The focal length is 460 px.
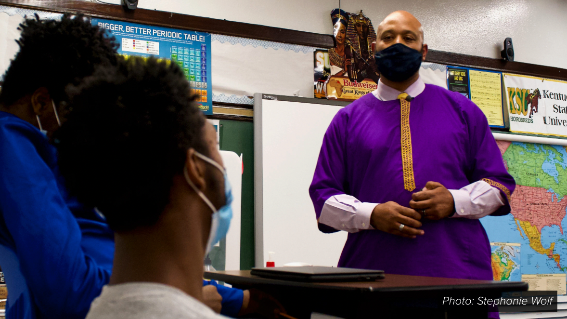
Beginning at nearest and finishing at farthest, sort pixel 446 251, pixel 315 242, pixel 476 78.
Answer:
1. pixel 446 251
2. pixel 315 242
3. pixel 476 78

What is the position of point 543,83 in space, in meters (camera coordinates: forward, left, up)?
(3.89, -2.22, 0.65)

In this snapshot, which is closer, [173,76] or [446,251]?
[173,76]

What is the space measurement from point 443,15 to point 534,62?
3.13 ft

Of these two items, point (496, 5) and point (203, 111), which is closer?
point (203, 111)

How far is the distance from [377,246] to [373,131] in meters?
0.39

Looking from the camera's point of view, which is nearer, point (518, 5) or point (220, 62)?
point (220, 62)

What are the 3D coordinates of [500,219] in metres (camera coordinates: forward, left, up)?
(3.48, -1.65, -0.45)

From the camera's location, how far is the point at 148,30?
287 cm

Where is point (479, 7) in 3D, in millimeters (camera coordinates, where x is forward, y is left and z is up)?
(3834, -1645, 1277)

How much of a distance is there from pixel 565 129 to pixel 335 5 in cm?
226

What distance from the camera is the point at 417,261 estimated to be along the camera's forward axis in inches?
51.4

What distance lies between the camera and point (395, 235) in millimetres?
1337

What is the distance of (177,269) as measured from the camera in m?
0.66

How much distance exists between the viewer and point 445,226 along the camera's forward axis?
1341 mm

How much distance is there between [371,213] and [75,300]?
79 cm

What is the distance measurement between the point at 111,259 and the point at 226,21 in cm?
234

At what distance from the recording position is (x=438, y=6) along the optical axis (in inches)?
145

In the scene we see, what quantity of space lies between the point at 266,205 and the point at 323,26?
1.42 m

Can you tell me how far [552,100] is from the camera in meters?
3.88

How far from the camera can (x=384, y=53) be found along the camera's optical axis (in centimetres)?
160

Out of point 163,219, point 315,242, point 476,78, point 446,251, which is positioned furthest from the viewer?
point 476,78

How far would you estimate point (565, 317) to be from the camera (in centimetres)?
350
